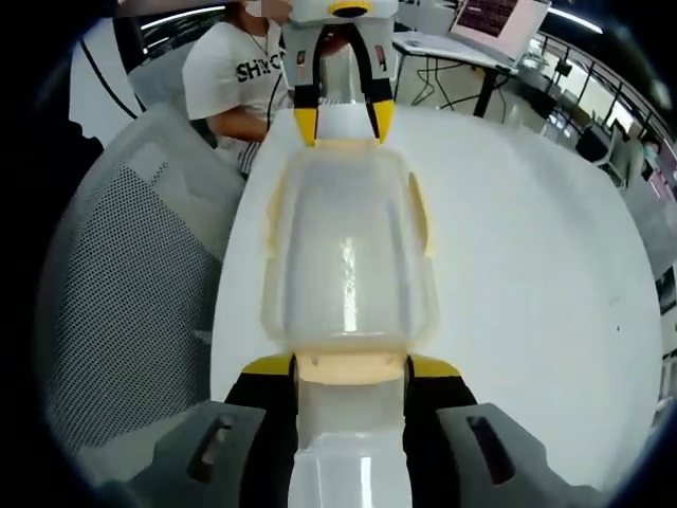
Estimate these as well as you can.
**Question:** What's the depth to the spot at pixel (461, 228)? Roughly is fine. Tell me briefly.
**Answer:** 231 mm, roughly.

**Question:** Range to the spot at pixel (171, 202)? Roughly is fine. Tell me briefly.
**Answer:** Depth: 186 mm.

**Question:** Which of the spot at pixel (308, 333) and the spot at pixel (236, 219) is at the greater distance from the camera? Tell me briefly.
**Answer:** I think the spot at pixel (236, 219).

